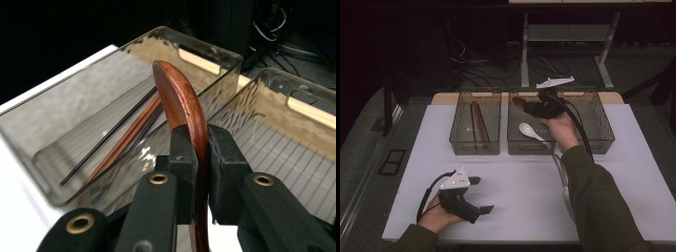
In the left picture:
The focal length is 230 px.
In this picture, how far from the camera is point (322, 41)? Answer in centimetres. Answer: approx. 130.2 centimetres
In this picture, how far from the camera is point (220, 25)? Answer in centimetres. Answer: approx. 128.9 centimetres
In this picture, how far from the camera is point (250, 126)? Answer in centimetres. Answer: approx. 30.4 centimetres
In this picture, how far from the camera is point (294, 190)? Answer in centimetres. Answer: approx. 23.9 centimetres
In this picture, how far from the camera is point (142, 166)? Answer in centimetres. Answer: approx. 23.2 centimetres
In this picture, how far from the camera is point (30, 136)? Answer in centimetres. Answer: approx. 29.6 centimetres
